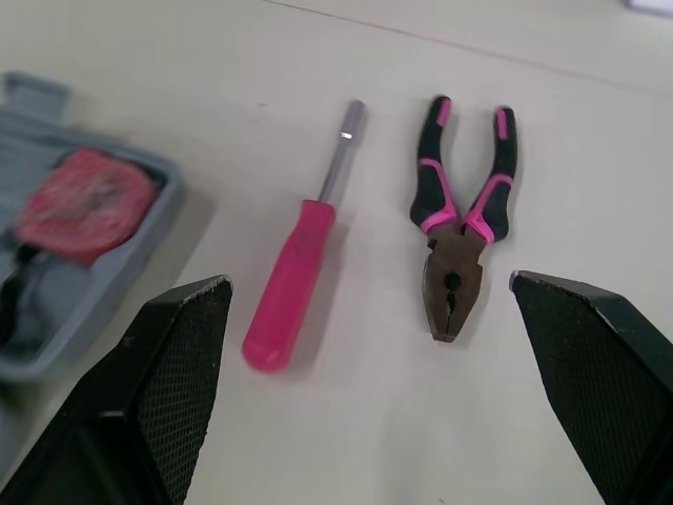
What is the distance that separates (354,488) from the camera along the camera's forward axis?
159 mm

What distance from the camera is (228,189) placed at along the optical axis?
226 mm

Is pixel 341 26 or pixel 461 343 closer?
pixel 461 343

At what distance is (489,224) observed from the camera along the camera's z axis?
0.199 metres

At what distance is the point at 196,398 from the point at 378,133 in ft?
0.680

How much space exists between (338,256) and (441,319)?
0.059 metres

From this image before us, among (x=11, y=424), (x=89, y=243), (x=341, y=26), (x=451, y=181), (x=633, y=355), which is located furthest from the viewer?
(x=341, y=26)

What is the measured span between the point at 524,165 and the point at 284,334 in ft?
0.553

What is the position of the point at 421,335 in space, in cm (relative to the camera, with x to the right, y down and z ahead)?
(3.8, 3.7, 18.9)

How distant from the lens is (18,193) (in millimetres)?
209

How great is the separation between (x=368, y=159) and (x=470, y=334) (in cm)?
11.4

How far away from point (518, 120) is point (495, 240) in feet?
0.329

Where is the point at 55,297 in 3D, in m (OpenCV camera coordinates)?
(-0.132, 0.019, 0.189)

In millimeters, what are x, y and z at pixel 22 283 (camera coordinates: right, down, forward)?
(-148, 13, 189)

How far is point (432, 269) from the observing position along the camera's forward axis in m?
0.193

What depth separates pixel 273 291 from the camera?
180 mm

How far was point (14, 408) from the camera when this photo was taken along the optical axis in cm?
15.9

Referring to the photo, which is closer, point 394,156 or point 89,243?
point 89,243

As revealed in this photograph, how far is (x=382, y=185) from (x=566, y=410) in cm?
16.8

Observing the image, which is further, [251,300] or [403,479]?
[251,300]

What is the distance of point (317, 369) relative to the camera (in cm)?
18.0

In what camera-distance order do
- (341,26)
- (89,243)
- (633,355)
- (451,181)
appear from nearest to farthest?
(633,355), (89,243), (451,181), (341,26)

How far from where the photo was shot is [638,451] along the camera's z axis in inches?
2.37
